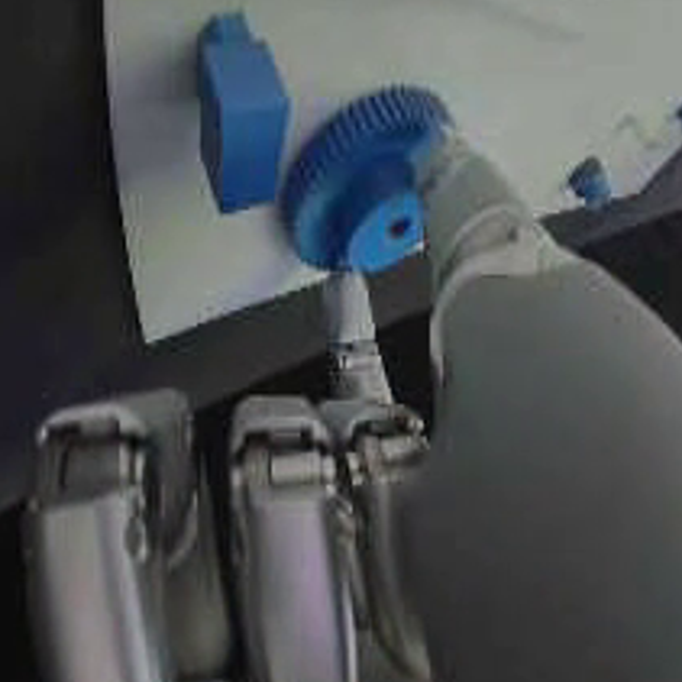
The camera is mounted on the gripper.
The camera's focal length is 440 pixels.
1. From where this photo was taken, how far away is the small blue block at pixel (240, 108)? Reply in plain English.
The distance from the camera to the small blue block at pixel (240, 108) is 6.9 cm.
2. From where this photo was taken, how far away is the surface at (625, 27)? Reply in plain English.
The distance from the camera to the surface at (625, 27) is 12.2 cm.
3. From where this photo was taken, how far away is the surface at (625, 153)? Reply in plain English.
The distance from the camera to the surface at (625, 153) is 23.2 cm.
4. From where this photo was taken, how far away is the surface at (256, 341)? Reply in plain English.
The distance from the camera to the surface at (256, 341) is 21.7 cm.
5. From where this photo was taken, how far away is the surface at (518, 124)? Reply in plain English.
The distance from the camera to the surface at (518, 124) is 15.2 cm.
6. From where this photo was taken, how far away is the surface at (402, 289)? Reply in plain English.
The distance from the camera to the surface at (402, 289) is 25.9 cm.
